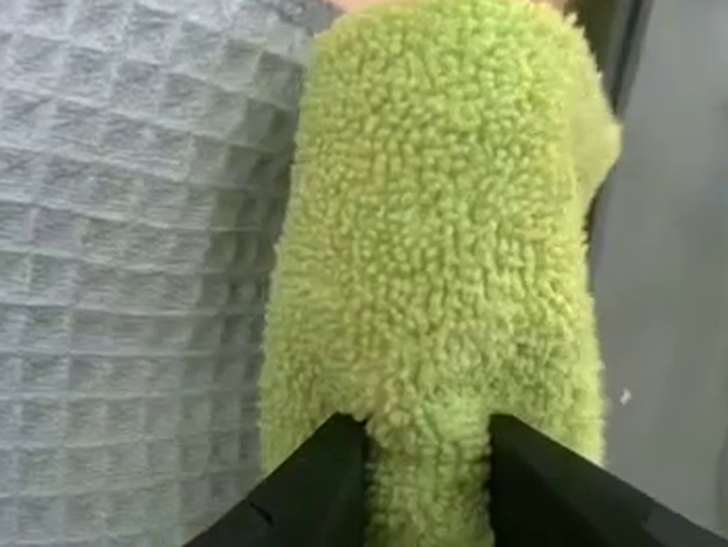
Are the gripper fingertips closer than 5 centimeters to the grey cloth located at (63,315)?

no

